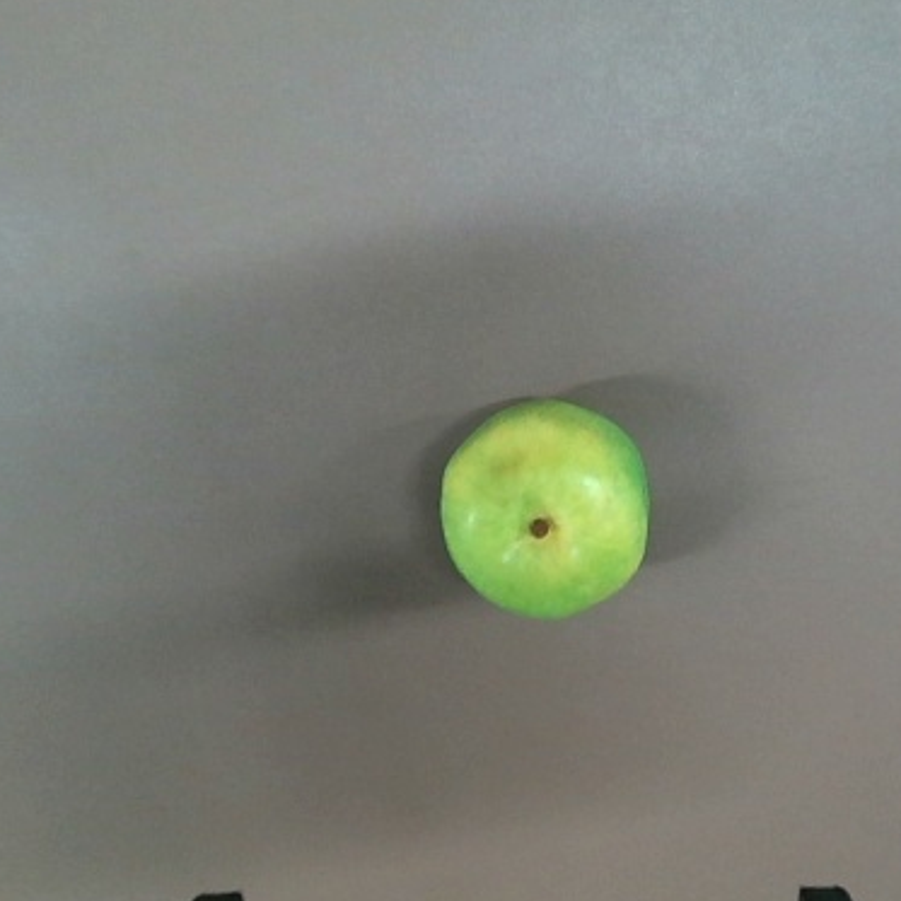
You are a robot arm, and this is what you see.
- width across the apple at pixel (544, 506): 76 millimeters
